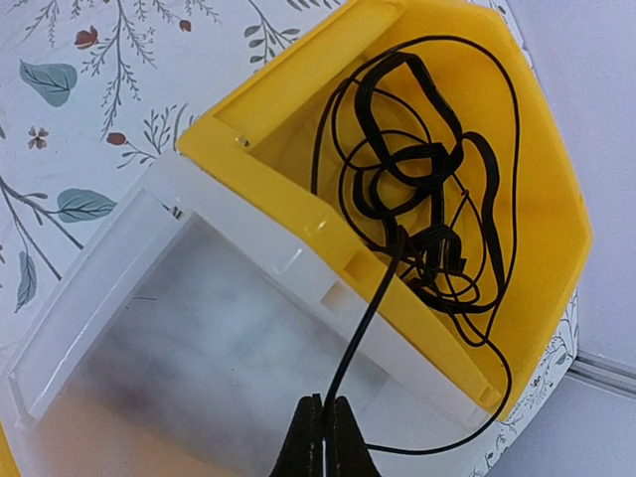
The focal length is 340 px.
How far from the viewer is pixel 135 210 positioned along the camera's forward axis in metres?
0.096

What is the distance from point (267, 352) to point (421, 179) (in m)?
0.119

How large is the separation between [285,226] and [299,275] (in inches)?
0.48

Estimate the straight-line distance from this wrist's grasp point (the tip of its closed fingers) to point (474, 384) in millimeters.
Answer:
62

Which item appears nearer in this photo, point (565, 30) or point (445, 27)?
point (445, 27)

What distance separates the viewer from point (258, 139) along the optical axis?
104 millimetres

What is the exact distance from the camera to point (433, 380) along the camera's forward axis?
0.333ft

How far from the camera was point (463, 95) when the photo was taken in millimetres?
139

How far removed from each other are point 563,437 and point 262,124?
0.479 metres

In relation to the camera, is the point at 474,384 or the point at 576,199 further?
the point at 576,199

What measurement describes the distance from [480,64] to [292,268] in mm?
118

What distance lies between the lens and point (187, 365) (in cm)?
13.9

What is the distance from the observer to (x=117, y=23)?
114 millimetres

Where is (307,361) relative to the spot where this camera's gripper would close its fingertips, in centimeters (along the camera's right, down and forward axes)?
(-0.7, 1.2, 7.2)

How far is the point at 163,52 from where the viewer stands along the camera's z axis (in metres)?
0.125

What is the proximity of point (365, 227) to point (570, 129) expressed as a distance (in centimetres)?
28.3

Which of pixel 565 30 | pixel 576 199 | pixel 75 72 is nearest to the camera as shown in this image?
pixel 75 72

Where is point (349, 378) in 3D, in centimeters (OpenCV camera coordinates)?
(1.7, 7.9, 17.7)

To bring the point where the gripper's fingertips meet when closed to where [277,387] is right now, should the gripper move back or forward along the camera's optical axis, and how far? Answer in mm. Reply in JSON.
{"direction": "forward", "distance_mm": 66}

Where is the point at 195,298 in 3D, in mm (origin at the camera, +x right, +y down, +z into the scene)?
(-55, 27, 140)

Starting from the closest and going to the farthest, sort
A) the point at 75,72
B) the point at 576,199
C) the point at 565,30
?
1. the point at 75,72
2. the point at 576,199
3. the point at 565,30

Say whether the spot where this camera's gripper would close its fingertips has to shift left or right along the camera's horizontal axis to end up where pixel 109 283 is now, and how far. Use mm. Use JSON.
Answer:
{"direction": "left", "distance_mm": 64}

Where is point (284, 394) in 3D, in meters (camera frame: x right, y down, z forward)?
(-0.018, 0.081, 0.161)

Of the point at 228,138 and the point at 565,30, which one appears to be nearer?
the point at 228,138

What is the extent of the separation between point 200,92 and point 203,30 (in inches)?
1.28

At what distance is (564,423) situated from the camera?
0.314 metres

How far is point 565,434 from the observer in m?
0.300
